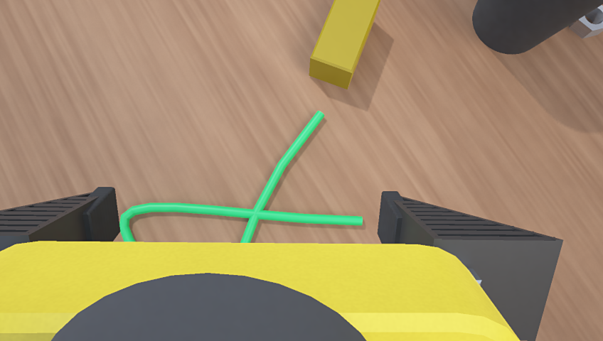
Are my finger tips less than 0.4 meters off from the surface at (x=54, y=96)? Yes
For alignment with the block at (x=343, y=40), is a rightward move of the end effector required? Yes
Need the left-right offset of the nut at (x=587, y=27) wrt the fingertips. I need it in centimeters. My estimate is 20.6 centimeters right.
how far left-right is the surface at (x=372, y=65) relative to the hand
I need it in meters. 0.070 meters right, approximately.
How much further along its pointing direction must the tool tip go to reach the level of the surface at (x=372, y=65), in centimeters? It's 14.4 centimeters.
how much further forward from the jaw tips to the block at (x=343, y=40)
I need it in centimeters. Approximately 12.4 centimeters.
